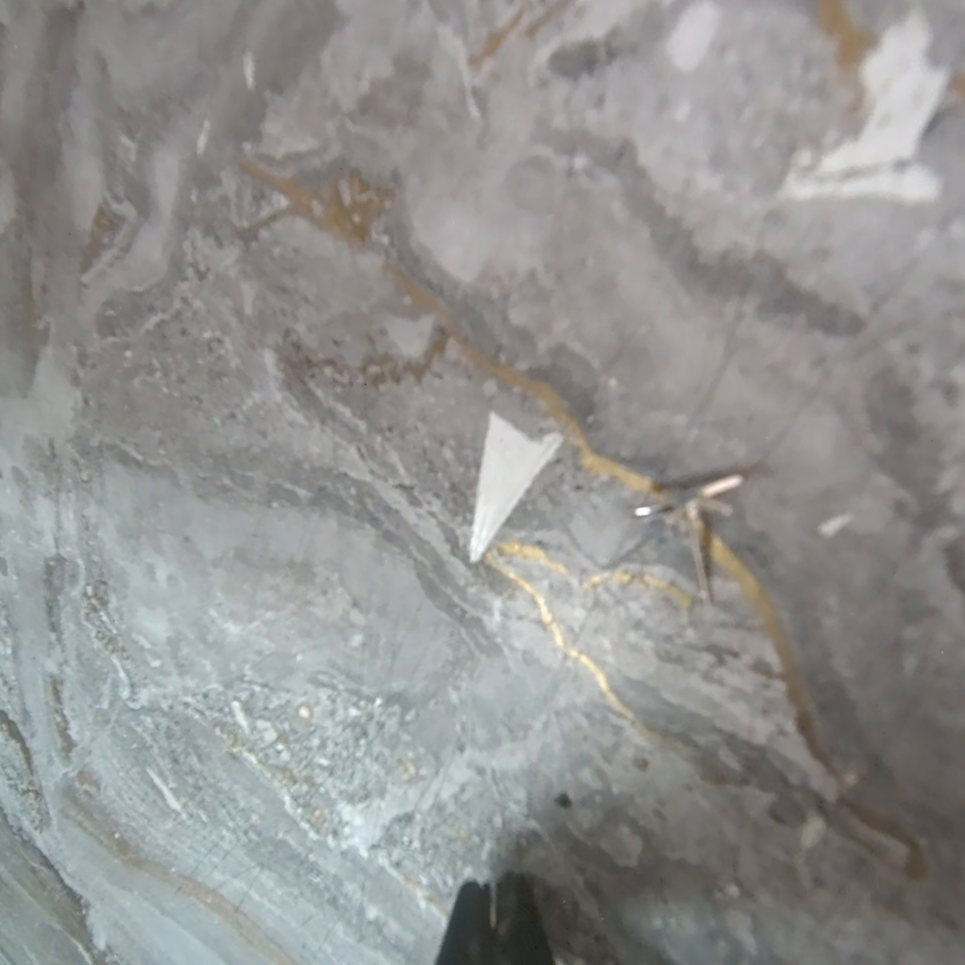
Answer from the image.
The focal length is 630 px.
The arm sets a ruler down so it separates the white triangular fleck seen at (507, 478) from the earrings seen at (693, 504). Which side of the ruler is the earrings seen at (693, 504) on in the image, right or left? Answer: right
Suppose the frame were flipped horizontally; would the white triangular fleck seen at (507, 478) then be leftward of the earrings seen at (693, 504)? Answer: no
